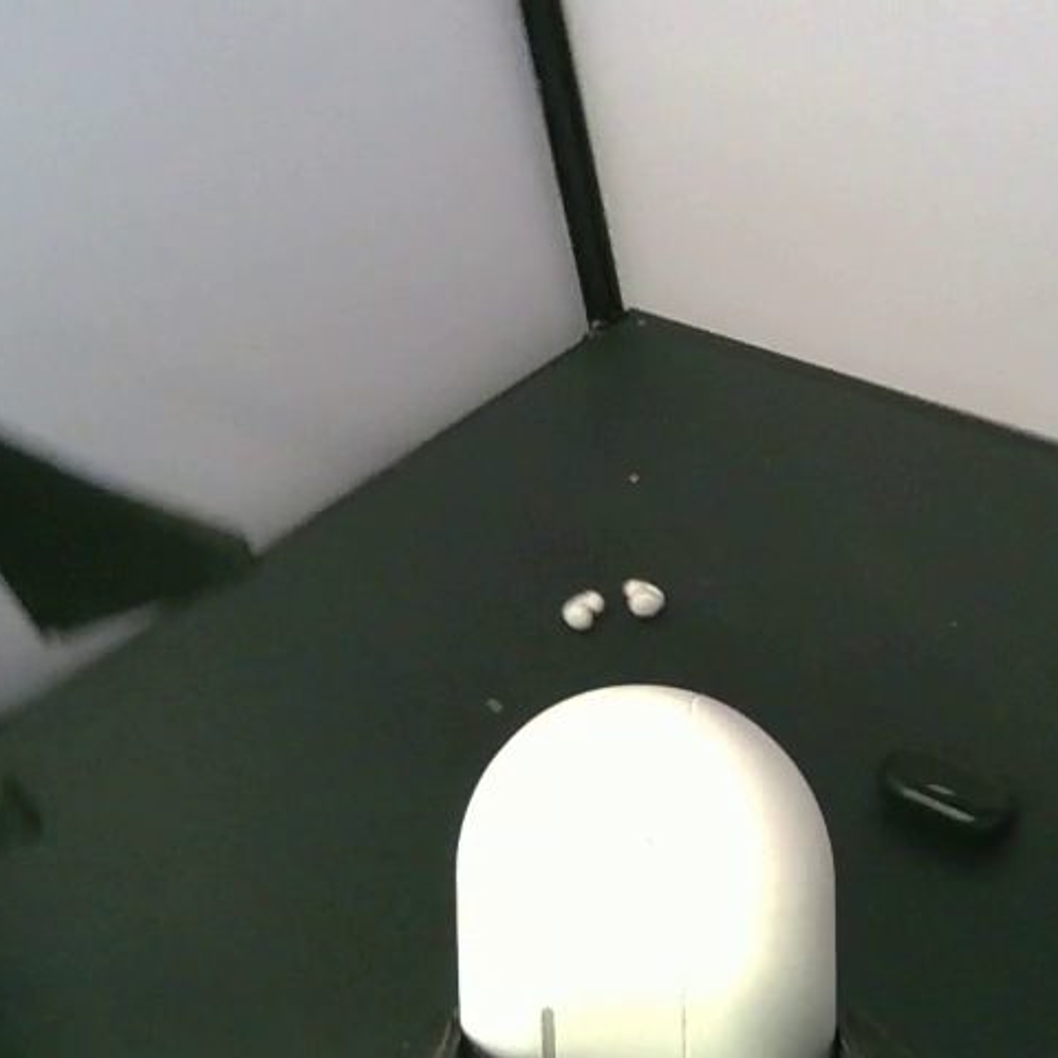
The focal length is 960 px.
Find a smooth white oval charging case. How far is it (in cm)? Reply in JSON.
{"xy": [642, 843], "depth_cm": 9.5}
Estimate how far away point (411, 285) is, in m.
0.823
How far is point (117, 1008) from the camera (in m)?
0.472
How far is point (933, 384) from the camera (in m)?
0.746
